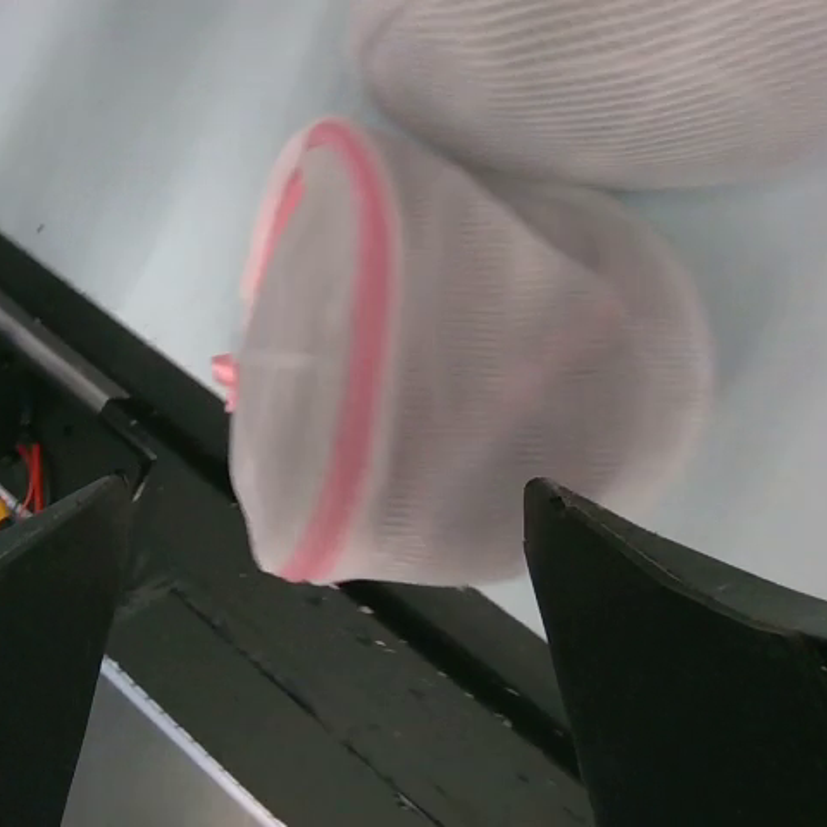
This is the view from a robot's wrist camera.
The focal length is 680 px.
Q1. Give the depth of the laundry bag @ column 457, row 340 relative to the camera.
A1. Roughly 19.2 centimeters.

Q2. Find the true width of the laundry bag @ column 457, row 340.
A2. 15.1 centimeters wide.

